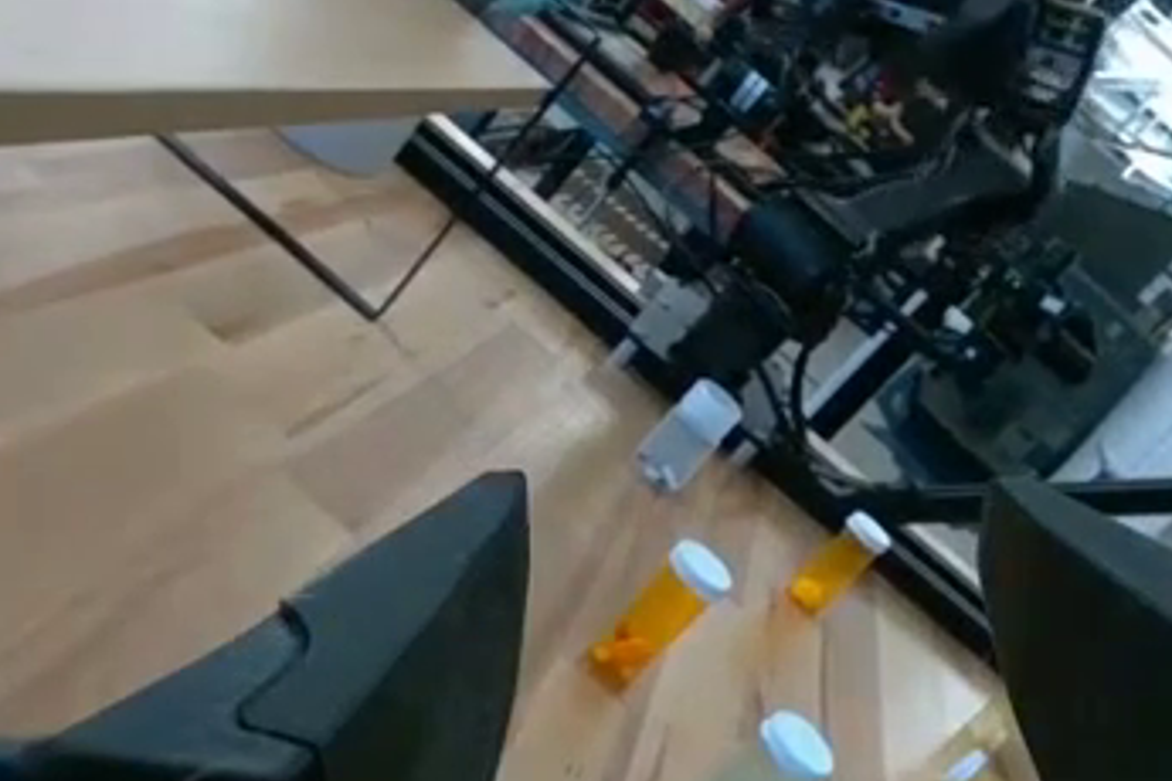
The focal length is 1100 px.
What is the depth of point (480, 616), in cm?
8.6
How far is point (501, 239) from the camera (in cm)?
77.1
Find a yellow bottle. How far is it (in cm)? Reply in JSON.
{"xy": [854, 548], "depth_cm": 62.6}
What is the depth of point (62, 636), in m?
0.287
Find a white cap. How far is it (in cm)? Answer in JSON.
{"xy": [793, 741], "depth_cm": 37.2}
